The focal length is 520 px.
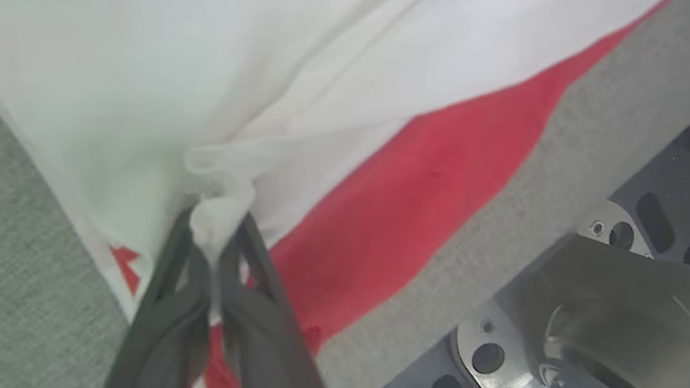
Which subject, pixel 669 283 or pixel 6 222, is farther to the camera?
pixel 669 283

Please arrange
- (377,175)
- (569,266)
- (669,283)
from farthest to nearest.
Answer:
(569,266)
(669,283)
(377,175)

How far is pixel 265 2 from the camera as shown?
107 mm

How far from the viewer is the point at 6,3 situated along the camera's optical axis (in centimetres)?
8.5

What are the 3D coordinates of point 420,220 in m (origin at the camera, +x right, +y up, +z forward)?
(0.020, -0.007, 0.145)

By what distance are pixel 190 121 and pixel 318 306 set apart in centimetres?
6.0

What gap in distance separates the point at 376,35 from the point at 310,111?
0.074 feet

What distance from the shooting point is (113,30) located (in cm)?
9.5

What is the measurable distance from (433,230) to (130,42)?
0.09 meters

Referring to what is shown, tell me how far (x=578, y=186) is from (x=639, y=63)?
0.04 meters

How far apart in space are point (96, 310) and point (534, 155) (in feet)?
0.42

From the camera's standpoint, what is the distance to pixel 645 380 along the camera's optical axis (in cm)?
35.6

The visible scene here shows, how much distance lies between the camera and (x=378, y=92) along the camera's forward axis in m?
0.12

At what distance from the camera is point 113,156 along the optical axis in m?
0.10

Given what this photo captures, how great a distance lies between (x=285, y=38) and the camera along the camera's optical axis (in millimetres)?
112

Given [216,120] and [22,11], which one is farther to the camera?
[216,120]

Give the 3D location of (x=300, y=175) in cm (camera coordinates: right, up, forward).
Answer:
(-1.1, 0.5, 12.4)

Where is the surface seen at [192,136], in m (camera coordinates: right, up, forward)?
(-0.033, 0.013, 0.109)

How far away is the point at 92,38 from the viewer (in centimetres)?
9.4

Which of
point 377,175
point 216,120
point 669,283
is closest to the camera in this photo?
point 216,120

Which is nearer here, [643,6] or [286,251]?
[286,251]

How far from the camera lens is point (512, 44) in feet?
0.45
